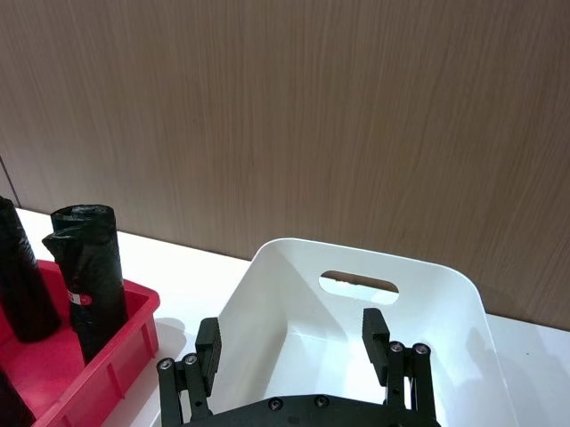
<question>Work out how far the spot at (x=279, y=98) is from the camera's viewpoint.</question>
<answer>0.377 meters from the camera.</answer>
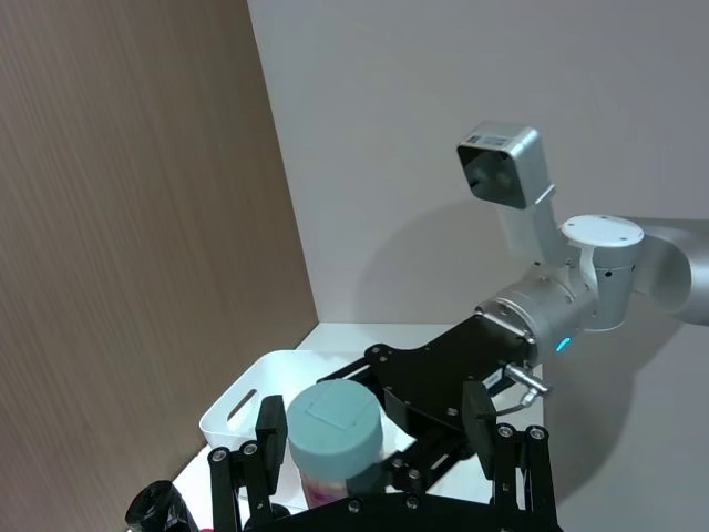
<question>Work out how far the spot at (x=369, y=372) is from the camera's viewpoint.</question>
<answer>0.275 meters from the camera.</answer>
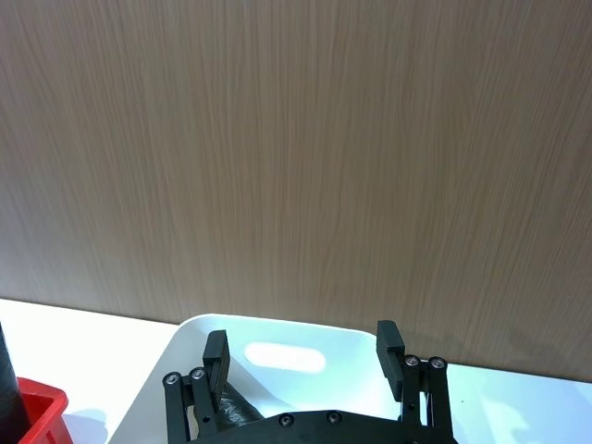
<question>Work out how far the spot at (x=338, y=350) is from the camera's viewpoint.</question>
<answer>0.331 meters from the camera.</answer>
